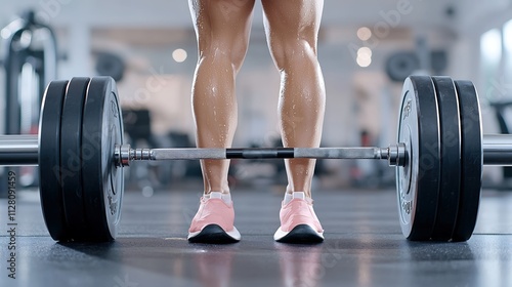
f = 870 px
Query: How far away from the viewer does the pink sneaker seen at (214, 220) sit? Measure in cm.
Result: 201 cm.
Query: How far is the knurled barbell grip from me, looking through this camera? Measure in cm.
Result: 201 cm.
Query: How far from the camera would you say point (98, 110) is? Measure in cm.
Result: 197 cm.
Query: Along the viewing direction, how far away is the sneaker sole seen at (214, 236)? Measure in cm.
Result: 199 cm.
